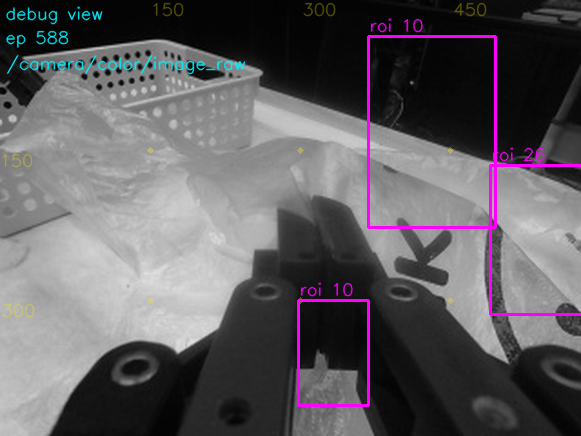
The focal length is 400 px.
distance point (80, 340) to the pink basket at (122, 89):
39.0 cm.
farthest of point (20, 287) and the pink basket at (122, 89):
The pink basket at (122, 89).
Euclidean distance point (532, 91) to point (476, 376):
173.9 cm.
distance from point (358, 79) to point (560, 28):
90.5 cm.
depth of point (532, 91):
147.6 cm.
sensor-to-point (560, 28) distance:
85.5 cm.
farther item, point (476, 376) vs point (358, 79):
Point (358, 79).
